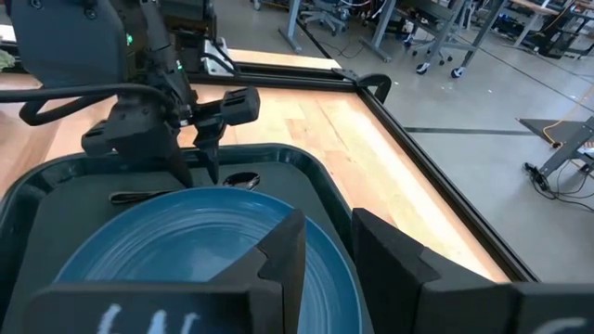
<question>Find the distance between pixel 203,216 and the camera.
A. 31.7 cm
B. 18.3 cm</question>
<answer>A</answer>
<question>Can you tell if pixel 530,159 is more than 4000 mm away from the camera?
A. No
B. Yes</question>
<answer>A</answer>
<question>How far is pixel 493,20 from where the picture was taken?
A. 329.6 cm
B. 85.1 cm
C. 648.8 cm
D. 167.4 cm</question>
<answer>A</answer>
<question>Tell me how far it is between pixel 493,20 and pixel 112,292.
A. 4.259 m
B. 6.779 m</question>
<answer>A</answer>
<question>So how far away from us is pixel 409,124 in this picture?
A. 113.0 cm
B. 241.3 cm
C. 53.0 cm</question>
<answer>B</answer>
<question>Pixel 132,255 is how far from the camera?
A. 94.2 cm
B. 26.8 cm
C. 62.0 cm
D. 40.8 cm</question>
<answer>B</answer>
